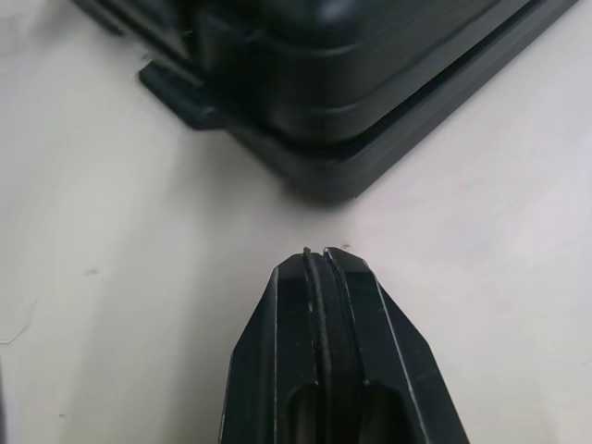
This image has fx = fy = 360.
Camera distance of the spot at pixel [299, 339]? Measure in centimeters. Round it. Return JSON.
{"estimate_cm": 6}
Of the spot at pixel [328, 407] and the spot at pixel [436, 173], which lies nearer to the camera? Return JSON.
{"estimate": "spot at pixel [328, 407]"}
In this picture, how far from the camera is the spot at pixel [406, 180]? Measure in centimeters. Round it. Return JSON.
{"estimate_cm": 12}
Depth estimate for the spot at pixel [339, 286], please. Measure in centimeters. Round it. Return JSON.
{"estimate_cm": 7}
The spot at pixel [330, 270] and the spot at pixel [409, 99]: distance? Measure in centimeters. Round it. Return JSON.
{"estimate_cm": 6}
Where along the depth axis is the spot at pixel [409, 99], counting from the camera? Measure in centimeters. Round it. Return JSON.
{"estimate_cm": 10}
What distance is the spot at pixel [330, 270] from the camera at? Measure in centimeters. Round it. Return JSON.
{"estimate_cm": 8}
